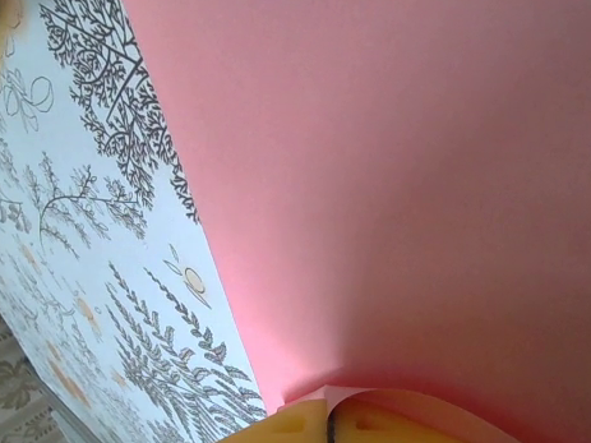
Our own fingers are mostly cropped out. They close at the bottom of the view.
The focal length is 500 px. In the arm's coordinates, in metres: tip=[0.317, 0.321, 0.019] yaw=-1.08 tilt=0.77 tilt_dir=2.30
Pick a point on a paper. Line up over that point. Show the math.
Paper: at (486, 183)
Where the gripper would land: (352, 401)
Gap right in the picture ≈ 0.018 m
Gap up in the picture ≈ 0.054 m
Picture right, in the arm's axes = (cos(yaw), sin(yaw)) = (cos(-1.08), sin(-1.08)) = (0.471, -0.882)
Picture up, in the arm's axes = (-sin(yaw), cos(yaw)) = (0.882, 0.471)
Move = gap right × picture right + gap up × picture up = 0.018 × (0.471, -0.882) + 0.054 × (0.882, 0.471) = (0.056, 0.010) m
Goal = tip + move = (0.317, 0.321) + (0.056, 0.010) = (0.373, 0.331) m
Distance to move = √(0.056² + 0.010²) = 0.057 m
Already lined up (within 0.02 m)? 0.057 ≥ 0.02, so no
